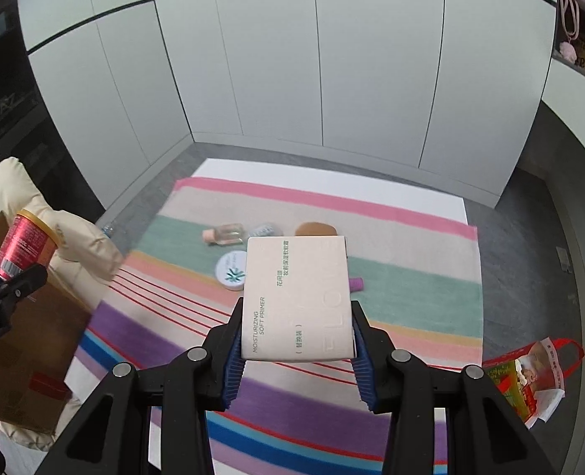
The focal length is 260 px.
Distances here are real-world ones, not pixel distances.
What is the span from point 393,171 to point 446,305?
97.7 centimetres

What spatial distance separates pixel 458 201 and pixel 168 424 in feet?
1.640

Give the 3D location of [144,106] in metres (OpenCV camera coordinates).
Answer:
(-0.812, -0.718, 1.107)

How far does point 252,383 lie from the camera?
10.00 inches

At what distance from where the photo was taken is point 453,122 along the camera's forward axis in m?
0.803

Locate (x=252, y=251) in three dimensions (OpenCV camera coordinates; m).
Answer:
(-0.017, 0.006, 0.106)

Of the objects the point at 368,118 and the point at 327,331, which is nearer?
the point at 327,331

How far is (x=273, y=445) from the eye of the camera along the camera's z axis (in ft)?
0.676

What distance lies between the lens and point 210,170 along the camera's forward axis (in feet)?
1.695

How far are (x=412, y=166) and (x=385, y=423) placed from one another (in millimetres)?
1098

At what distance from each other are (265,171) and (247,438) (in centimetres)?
44.6

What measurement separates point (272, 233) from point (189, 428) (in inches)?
13.05

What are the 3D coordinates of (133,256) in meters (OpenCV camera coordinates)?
(-0.275, 0.033, 0.384)

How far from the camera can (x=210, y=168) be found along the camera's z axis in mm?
522

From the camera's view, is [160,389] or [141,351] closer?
[160,389]

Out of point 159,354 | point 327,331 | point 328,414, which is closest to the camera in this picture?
point 327,331

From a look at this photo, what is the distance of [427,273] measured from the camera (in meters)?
0.320

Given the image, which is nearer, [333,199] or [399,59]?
[333,199]

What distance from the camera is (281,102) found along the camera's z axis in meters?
1.102

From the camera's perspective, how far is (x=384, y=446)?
0.192m

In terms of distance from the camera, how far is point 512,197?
100.6cm

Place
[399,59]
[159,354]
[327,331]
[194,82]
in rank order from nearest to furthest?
1. [327,331]
2. [159,354]
3. [399,59]
4. [194,82]

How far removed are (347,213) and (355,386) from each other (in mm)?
258
